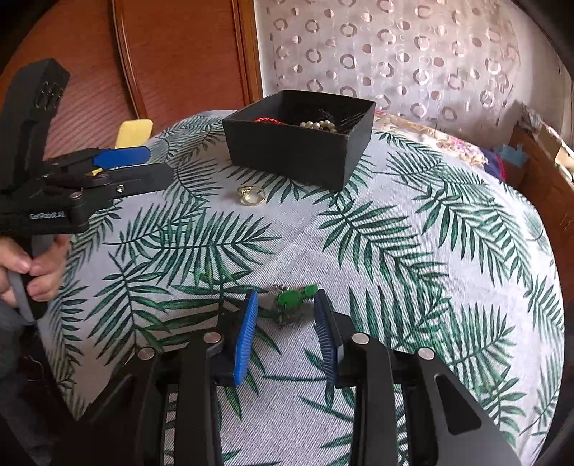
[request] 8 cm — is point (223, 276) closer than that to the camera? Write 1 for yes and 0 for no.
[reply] 0
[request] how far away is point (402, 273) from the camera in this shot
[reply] Around 13.5 cm.
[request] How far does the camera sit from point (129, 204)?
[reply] Around 21.2 cm.
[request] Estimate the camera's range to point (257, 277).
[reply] Around 14.3 cm.
